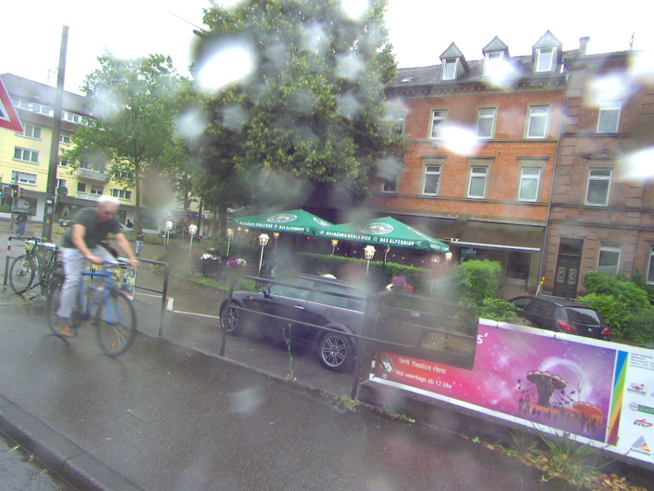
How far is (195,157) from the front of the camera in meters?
22.5

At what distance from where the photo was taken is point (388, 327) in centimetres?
711

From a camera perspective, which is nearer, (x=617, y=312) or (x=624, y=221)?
(x=617, y=312)

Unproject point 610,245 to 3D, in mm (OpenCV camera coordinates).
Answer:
(15040, 11, 21382)

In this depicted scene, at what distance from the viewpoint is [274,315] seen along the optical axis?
7214mm

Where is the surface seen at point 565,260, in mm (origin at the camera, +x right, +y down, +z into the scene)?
(12929, 817, 21833)

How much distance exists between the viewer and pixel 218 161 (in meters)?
21.0

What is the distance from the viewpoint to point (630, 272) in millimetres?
20277

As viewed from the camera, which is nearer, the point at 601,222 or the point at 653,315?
the point at 653,315

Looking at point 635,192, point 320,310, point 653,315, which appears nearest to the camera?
point 320,310

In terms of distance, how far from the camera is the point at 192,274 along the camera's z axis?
1678 cm

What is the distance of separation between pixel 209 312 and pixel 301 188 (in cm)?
1495

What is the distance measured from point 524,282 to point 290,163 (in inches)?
598

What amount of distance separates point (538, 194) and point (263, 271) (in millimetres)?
16048

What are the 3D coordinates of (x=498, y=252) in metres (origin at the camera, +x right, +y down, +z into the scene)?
(9.91, 0.38, 23.39)

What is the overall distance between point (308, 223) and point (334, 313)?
913cm

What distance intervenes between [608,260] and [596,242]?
1.51 meters

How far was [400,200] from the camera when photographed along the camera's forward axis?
1040 inches

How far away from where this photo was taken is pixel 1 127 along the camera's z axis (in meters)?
4.16

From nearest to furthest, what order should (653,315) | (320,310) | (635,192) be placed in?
1. (320,310)
2. (653,315)
3. (635,192)

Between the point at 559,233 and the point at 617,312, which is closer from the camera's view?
the point at 617,312

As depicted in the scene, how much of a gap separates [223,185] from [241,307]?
14.5 m

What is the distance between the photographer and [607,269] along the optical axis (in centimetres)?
2147
